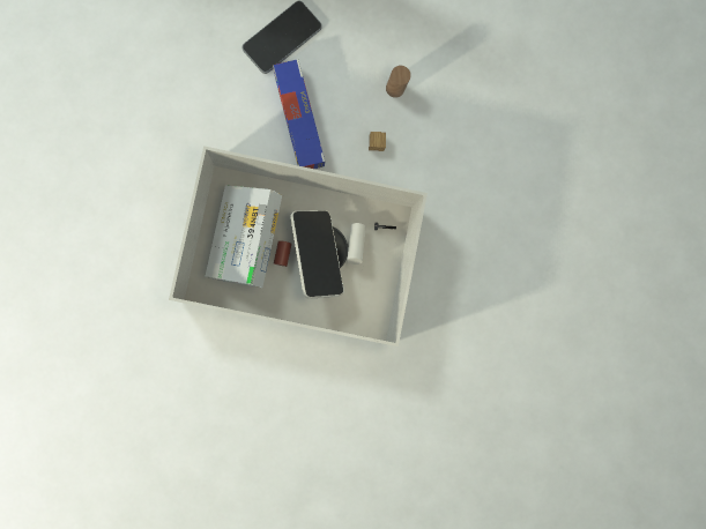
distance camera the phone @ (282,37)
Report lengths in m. Looks like 1.23m.
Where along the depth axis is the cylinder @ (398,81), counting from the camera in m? About 1.18m.
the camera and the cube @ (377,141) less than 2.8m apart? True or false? True.
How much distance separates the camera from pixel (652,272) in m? It's about 1.26m away.
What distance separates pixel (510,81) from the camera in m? Looks like 1.27m.
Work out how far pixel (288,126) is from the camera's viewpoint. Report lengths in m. 1.20m from the camera.
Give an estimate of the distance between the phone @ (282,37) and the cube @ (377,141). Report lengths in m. Around 0.27m, point to point.
